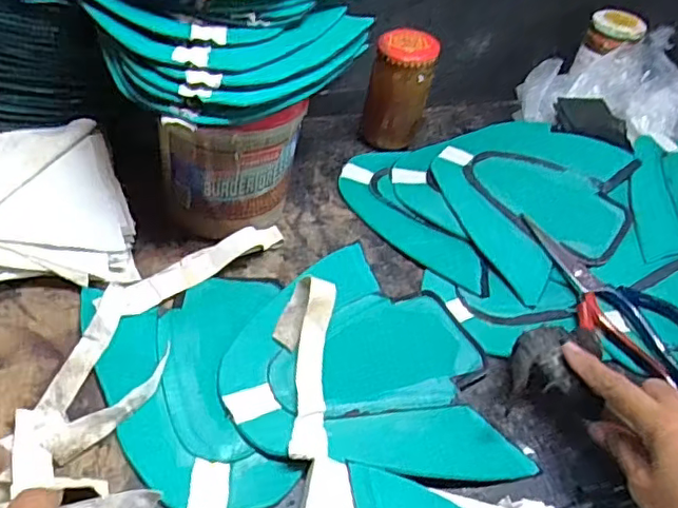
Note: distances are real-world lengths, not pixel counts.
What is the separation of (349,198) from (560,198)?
197mm

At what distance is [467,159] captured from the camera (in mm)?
621

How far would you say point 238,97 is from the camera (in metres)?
0.39

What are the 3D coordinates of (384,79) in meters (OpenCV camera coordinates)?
(0.044, -0.171, 0.606)

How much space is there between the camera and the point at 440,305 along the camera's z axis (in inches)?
19.69

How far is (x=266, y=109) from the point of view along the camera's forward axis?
1.350ft

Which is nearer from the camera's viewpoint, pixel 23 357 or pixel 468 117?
pixel 23 357

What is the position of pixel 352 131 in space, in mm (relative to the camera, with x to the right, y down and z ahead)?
(15, -136, 680)

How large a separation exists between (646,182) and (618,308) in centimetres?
15.9

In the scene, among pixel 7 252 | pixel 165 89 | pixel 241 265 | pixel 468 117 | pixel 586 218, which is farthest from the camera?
pixel 468 117

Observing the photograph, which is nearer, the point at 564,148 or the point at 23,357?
the point at 23,357

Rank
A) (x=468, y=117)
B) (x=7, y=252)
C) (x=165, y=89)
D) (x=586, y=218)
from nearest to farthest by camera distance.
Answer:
(x=165, y=89) < (x=7, y=252) < (x=586, y=218) < (x=468, y=117)

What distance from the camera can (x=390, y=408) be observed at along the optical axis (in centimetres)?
42.1

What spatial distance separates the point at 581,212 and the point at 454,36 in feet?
0.88

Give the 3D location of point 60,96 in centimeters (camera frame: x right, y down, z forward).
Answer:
(-22.9, -13.0, 49.2)

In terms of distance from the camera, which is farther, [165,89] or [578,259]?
[578,259]

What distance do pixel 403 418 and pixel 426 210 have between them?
0.747ft

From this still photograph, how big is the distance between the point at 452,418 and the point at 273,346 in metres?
0.14

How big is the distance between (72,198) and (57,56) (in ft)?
0.40

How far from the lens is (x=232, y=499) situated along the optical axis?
367mm

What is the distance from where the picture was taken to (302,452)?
379mm

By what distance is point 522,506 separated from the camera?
1.283 feet

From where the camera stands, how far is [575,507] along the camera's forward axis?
1.308 ft
